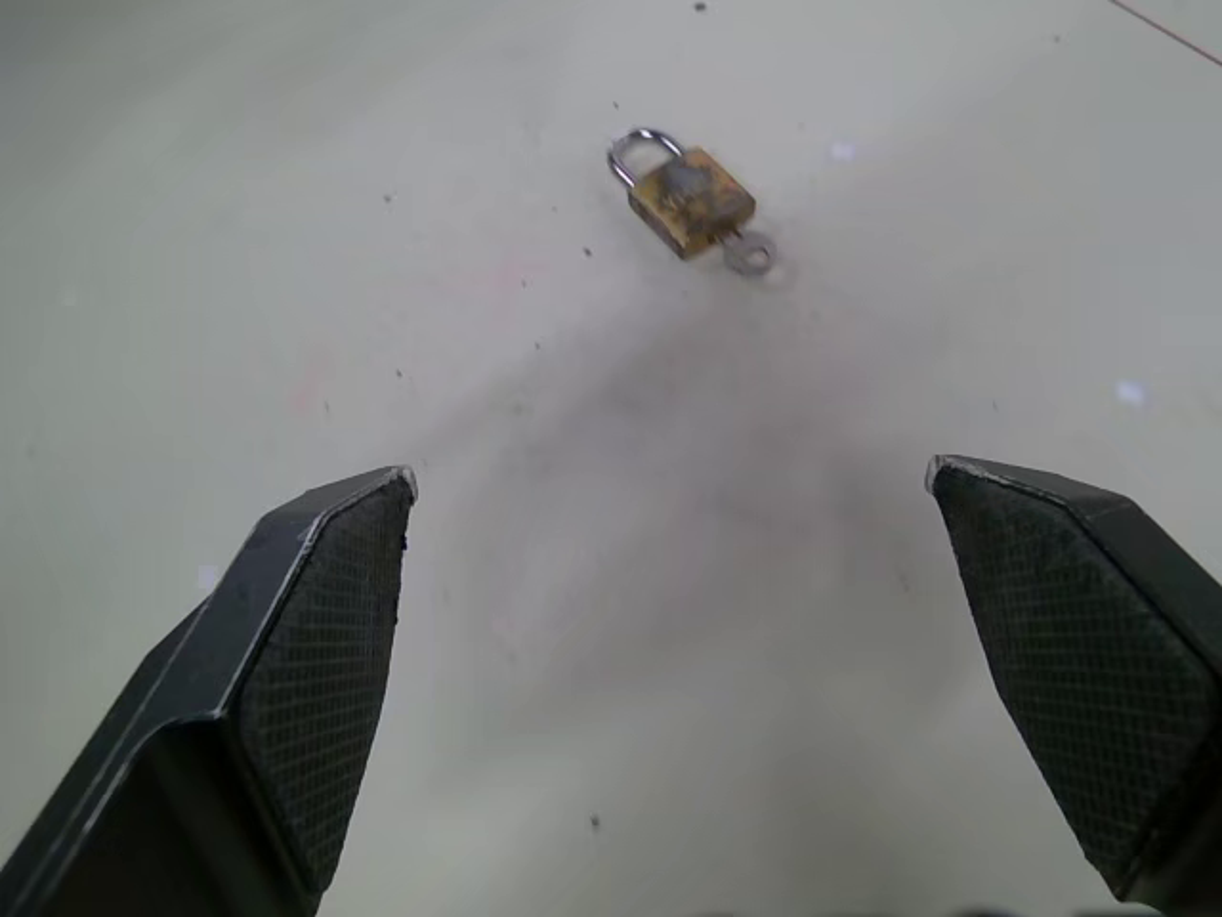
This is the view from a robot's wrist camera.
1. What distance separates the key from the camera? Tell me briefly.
18.0 cm, roughly.
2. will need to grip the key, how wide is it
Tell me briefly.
Looks like 1.4 cm.
